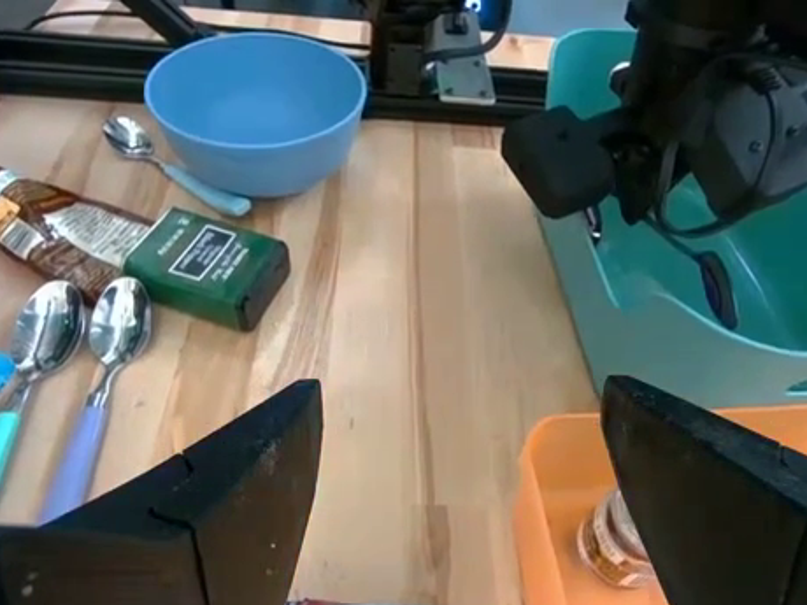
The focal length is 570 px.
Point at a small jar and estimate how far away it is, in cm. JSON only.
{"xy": [609, 544], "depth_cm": 25.6}
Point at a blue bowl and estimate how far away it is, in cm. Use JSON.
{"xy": [255, 95], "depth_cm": 45.3}
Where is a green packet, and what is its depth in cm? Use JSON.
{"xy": [211, 269], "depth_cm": 34.3}
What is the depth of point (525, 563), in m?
0.26
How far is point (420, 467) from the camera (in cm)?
30.6
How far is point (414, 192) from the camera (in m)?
0.45
